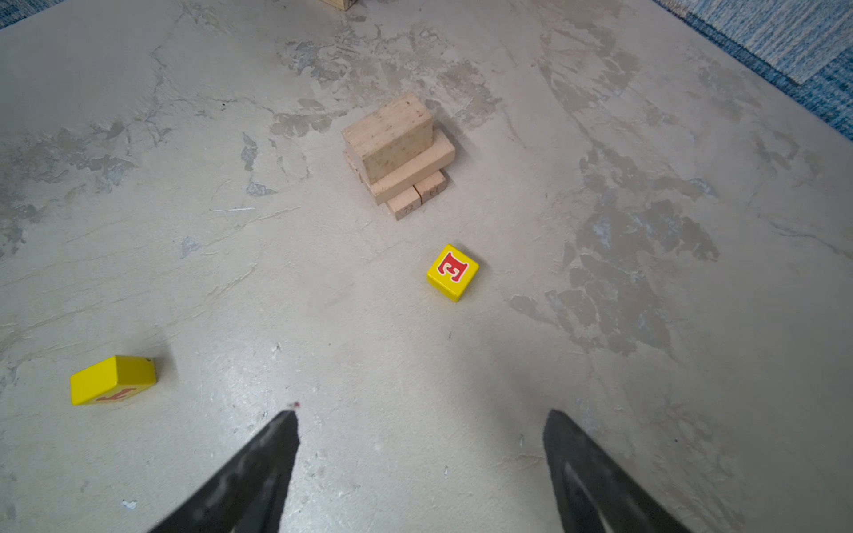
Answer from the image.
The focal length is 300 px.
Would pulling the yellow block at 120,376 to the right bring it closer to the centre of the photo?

Yes

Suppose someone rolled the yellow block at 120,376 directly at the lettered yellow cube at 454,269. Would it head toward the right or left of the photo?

Right

